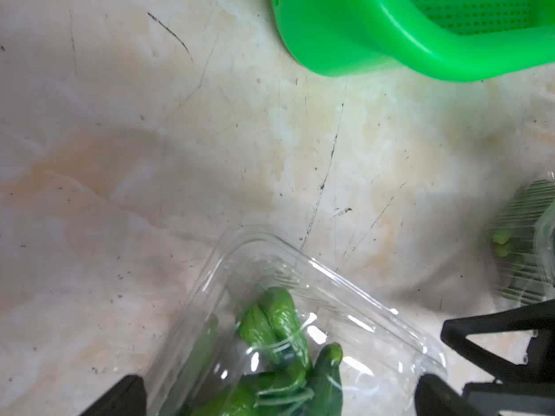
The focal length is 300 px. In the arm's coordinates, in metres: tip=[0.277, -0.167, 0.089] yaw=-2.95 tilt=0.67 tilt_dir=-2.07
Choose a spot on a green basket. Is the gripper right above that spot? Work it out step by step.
Green basket: pixel (462, 18)
Where the gripper would land: (213, 321)
Gap right in the picture ≈ 0.204 m
Gap up in the picture ≈ 0.213 m
Picture right, in the arm's axes = (cos(yaw), sin(yaw)) = (cos(-2.95), sin(-2.95)) = (-0.982, -0.190)
Picture up, in the arm's axes = (-sin(yaw), cos(yaw)) = (0.190, -0.982)
Move = gap right × picture right + gap up × picture up = 0.204 × (-0.982, -0.190) + 0.213 × (0.190, -0.982) = (-0.160, -0.248) m
Goal = tip + move = (0.277, -0.167) + (-0.160, -0.248) = (0.117, -0.415) m
Distance to move = √((-0.160)² + (-0.248)²) = 0.295 m
Lined up (within 0.02 m)? 0.295 ≥ 0.02, so no
